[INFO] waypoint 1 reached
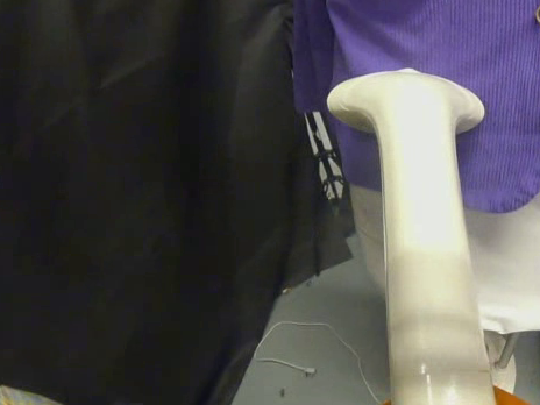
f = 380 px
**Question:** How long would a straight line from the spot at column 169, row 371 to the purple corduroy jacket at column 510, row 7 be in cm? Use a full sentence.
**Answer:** The distance separating the spot at column 169, row 371 and the purple corduroy jacket at column 510, row 7 is roughly 115.1 centimeters.

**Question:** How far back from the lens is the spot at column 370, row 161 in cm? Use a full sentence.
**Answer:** The spot at column 370, row 161 sits 35.5 centimeters from the camera.

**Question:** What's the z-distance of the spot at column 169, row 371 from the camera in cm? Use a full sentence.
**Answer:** The range from the camera to the spot at column 169, row 371 is 98.5 centimeters.

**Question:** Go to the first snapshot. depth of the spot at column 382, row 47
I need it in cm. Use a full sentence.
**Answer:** The z-distance from the camera to the spot at column 382, row 47 is 29.0 centimeters.

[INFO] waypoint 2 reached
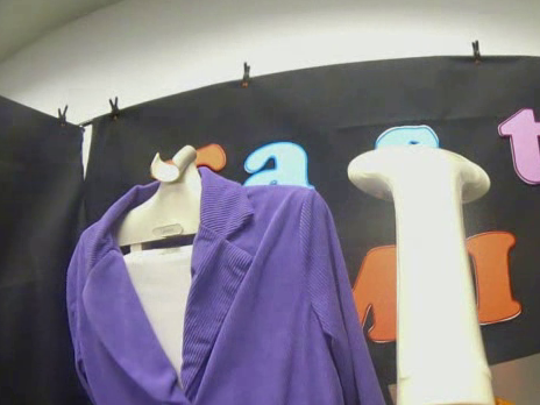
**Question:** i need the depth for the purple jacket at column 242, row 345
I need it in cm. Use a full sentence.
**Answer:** In this image, the depth of the purple jacket at column 242, row 345 is roughly 45.8 centimeters.

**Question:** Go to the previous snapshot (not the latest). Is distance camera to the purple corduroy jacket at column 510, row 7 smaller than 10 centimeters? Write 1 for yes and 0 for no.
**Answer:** 0

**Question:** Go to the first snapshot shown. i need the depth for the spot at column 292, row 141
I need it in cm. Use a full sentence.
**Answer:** The spot at column 292, row 141 appears at a camera distance of 119.2 centimeters.

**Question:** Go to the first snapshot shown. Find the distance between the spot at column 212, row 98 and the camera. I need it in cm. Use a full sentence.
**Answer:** In camera coordinates, the spot at column 212, row 98 has a depth of 97.1 centimeters.

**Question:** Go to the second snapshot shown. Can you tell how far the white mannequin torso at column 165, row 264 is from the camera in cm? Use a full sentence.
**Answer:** Measured from the camera, the white mannequin torso at column 165, row 264 is 53.3 centimeters away.

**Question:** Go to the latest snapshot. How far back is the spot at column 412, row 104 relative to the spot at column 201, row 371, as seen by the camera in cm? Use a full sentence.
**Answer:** Subtracting the depth of the spot at column 201, row 371 from that of the spot at column 412, row 104 gives 75.7 centimeters.

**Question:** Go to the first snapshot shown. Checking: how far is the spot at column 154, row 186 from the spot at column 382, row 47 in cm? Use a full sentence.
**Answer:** Between the spot at column 154, row 186 and the spot at column 382, row 47, the distance is 73.7 centimeters.

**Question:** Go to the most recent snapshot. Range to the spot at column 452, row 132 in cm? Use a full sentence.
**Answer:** From the lens, the spot at column 452, row 132 is about 115.5 centimeters away.

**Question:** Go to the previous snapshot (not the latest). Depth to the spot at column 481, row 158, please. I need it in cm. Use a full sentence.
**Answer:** The spot at column 481, row 158 lies at roughly 28.1 centimeters from the camera.

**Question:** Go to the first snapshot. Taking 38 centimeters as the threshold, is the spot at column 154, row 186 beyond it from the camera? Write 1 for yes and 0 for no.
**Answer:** 1

